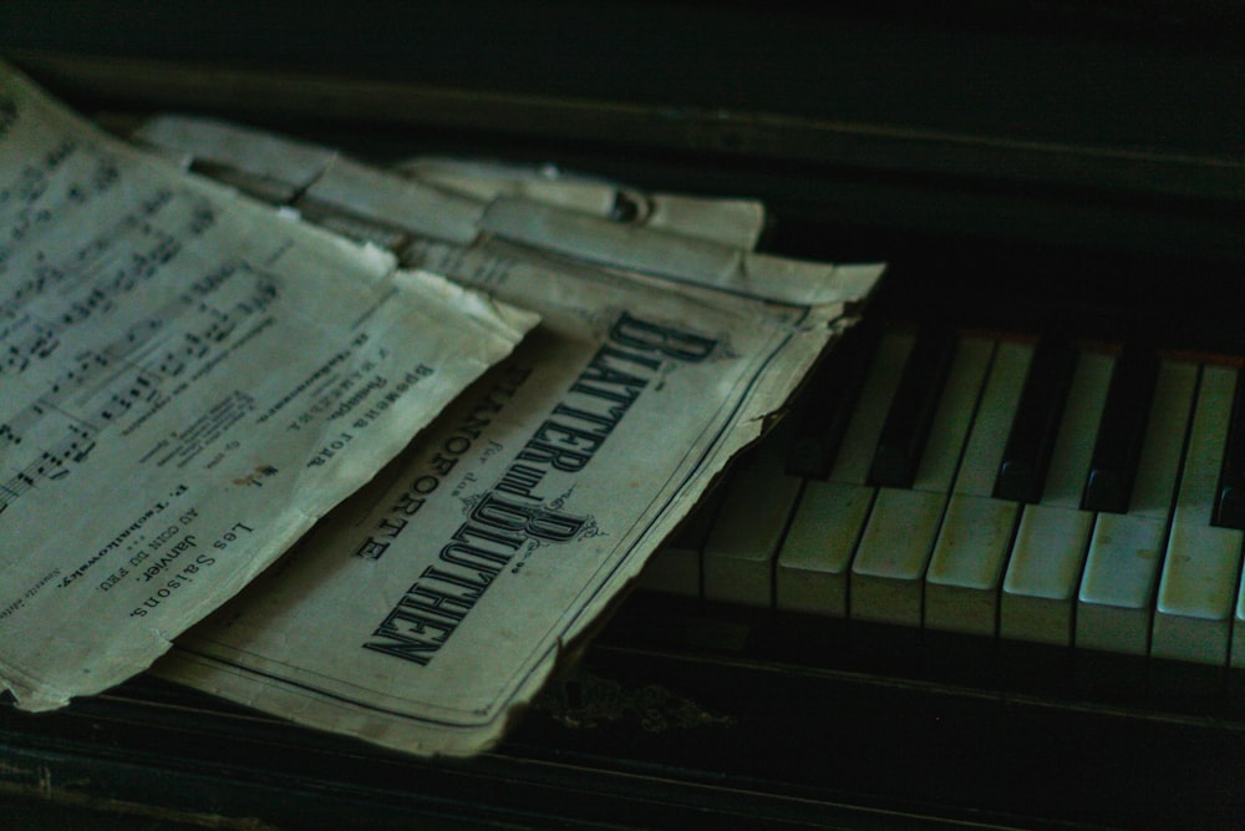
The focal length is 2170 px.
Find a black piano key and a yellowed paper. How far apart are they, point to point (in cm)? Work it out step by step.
Black piano key: pixel (1036, 421), depth ≈ 70.4 cm
Yellowed paper: pixel (514, 495), depth ≈ 67.4 cm
Offset across the image ≈ 16.9 cm
Depth offset = 70.4 - 67.4 = 3.0 cm
Total distance = √(offset across the image² + depth offset²) = √(16.9² + 3.0²) = 17.2 cm
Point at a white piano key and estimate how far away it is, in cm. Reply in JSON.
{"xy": [1056, 522], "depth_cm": 66.5}
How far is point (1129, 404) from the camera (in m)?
0.708
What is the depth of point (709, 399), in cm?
70.4
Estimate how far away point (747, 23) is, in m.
0.759
